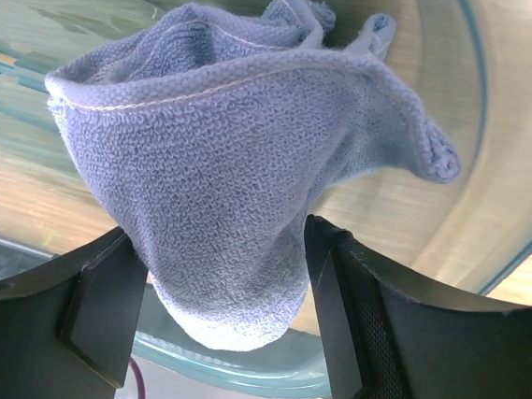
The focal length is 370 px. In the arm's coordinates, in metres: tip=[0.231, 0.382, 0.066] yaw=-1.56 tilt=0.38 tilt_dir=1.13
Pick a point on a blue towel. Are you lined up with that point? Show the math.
Blue towel: at (208, 125)
Going straight down, the gripper lands at: (227, 221)
Offset right in the picture ≈ 0.006 m, ignoring height (the point only appears left of the landing spot because of the viewpoint)
Offset up in the picture ≈ 0.063 m
Picture right, in the arm's axes = (cos(yaw), sin(yaw)) = (cos(-1.56), sin(-1.56)) = (0.011, -1.000)
Picture up, in the arm's axes = (-sin(yaw), cos(yaw)) = (1.000, 0.011)
Move = offset right × picture right + offset up × picture up = 0.006 × (0.011, -1.000) + 0.063 × (1.000, 0.011) = (0.063, -0.005) m
Target = tip + move = (0.231, 0.382) + (0.063, -0.005) = (0.294, 0.377) m
Length of the move = √(0.063² + (-0.005)²) = 0.063 m
Lined up (within 0.02 m)? 0.063 ≥ 0.02, so no
